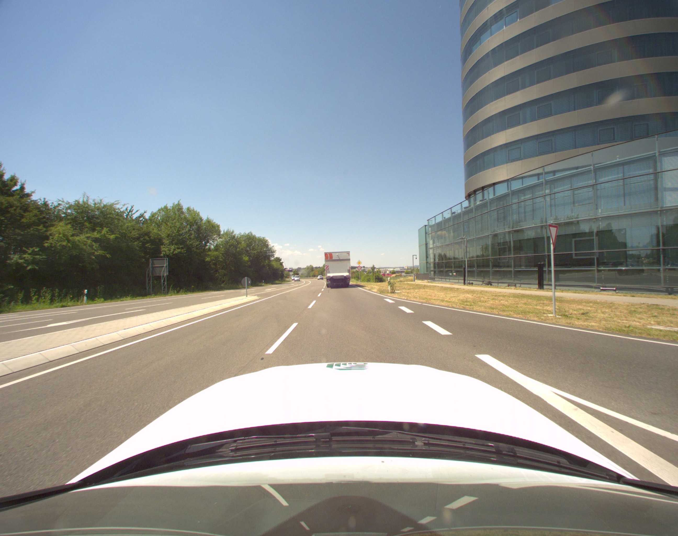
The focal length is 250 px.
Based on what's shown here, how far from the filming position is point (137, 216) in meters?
36.0

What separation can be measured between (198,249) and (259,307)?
32.1 m

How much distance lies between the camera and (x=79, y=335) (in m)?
5.80

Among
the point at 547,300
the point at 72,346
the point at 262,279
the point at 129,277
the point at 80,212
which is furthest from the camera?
the point at 262,279

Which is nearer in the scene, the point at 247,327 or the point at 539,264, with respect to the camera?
the point at 247,327

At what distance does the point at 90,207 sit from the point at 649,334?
36.9m

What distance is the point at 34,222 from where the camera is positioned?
1990 cm

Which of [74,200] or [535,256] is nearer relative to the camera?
[535,256]

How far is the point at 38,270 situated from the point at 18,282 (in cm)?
135

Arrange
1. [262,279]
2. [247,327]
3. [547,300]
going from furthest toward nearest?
[262,279] → [547,300] → [247,327]

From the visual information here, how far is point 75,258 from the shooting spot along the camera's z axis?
864 inches

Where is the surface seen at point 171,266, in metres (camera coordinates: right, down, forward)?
(-22.61, -0.04, 33.25)

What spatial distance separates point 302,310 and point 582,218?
19.7m

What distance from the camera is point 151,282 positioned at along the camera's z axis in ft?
101

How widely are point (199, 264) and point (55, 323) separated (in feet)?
115

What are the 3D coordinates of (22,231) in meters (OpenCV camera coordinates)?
(-24.36, -2.63, 19.24)

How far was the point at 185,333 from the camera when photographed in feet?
21.0

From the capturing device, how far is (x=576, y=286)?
706 inches

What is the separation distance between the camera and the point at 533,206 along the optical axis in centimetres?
1990

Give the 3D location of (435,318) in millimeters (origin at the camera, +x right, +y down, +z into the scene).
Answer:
(2781, 1553, 7702)

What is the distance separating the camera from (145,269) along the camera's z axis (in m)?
30.4

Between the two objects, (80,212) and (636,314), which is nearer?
(636,314)

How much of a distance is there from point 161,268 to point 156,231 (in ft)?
23.7
